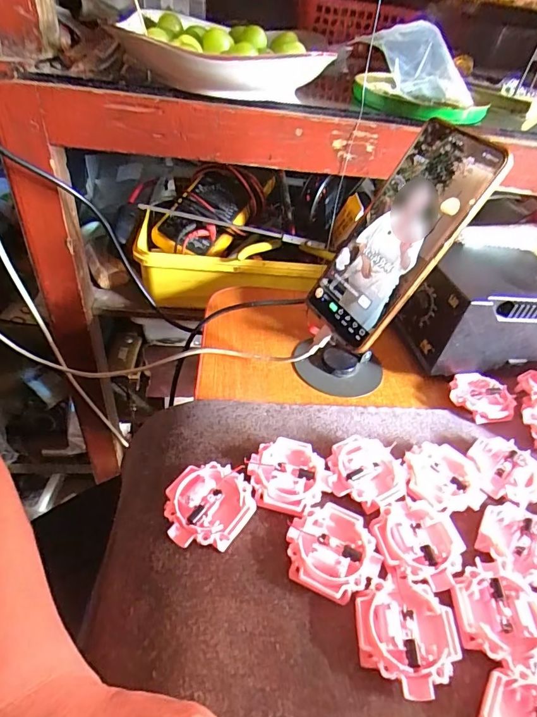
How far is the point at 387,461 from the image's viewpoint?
0.32 meters

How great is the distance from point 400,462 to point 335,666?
0.14 m

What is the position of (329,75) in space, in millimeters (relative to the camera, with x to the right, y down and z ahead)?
(89, -411, 637)

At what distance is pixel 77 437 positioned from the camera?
0.90 metres

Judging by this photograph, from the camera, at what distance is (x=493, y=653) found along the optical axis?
0.750ft

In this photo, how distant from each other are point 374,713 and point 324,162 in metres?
0.41

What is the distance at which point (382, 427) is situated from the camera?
35.4 cm

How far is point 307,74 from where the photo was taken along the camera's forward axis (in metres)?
0.38

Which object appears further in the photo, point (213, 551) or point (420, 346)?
point (420, 346)

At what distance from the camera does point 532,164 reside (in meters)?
0.43

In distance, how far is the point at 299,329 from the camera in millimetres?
442

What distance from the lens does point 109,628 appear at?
24.2cm

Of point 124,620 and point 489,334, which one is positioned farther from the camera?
point 489,334

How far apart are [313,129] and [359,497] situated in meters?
0.32

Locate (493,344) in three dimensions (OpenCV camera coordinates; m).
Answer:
(0.198, -0.013, 0.388)

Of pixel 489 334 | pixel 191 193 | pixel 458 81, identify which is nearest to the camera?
pixel 489 334

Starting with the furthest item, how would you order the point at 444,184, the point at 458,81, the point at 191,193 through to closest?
the point at 191,193, the point at 458,81, the point at 444,184

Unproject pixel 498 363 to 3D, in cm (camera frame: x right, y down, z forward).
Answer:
(21.2, 0.5, 40.5)

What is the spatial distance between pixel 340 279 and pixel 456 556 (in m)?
0.21

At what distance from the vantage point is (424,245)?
0.31 meters

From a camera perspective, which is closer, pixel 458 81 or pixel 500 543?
pixel 500 543

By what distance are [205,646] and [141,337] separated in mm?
608

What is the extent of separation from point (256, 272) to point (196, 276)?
0.07 m
